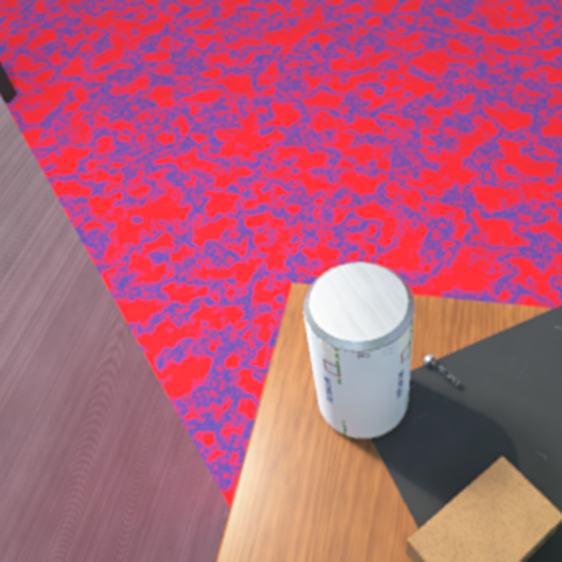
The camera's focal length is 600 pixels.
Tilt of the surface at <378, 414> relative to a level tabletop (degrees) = 90
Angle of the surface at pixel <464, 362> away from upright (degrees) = 90
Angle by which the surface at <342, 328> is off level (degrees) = 0
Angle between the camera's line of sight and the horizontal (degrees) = 50
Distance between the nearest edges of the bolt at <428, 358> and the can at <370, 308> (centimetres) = 2
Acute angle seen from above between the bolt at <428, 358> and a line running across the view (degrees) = 50
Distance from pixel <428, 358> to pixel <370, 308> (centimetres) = 13
